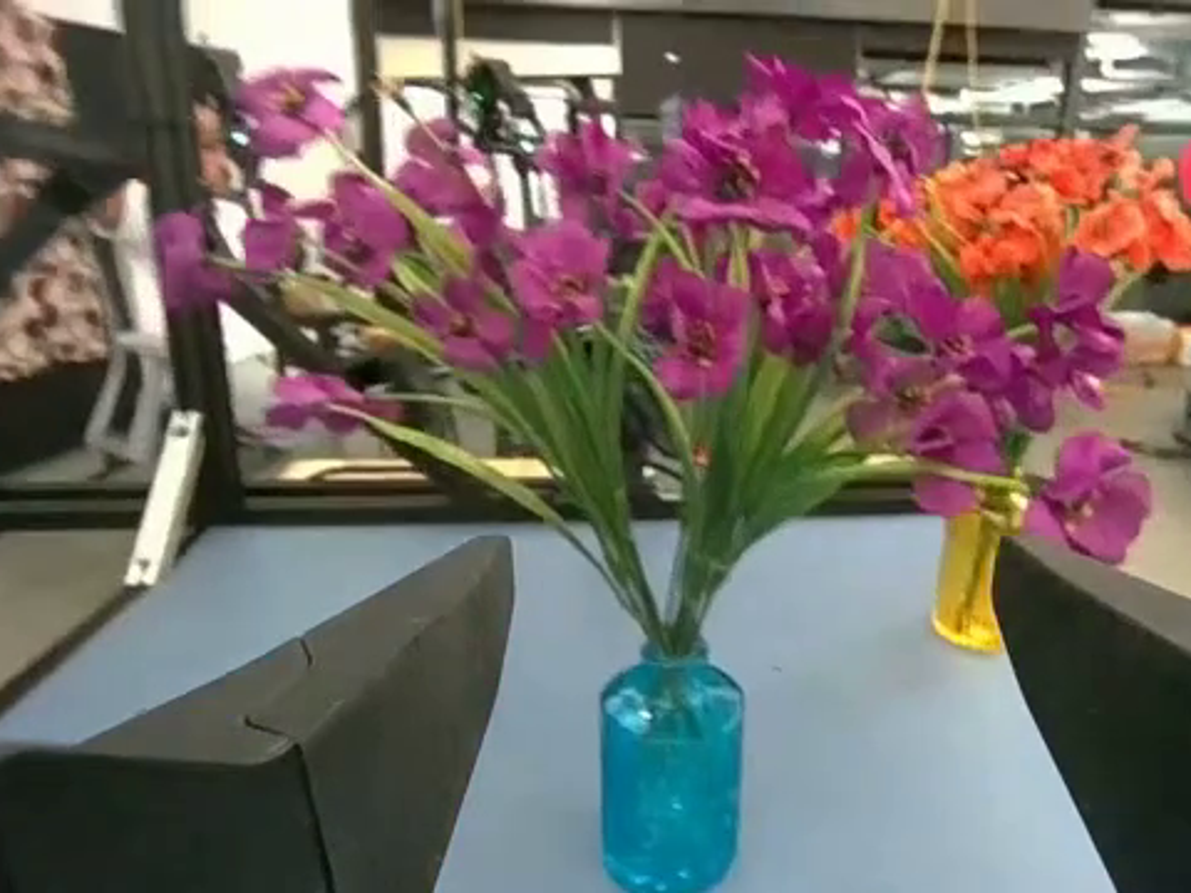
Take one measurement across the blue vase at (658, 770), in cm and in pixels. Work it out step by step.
Physical size ≈ 6.0 cm
Endpoints: (604, 770), (740, 770)
Size in the image = 740 − 604 = 136 px
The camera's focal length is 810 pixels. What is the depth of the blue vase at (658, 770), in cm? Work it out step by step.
Depth = focal length × physical size ÷ size in the image = 810 × 6.0 ÷ 136 = 35.7 cm
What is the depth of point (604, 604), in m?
0.675
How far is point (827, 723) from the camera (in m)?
0.517
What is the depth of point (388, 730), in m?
0.071
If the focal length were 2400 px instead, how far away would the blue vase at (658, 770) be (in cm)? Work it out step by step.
Depth = focal length × physical size ÷ size in the image = 2400 × 6.0 ÷ 136 = 105.9 cm
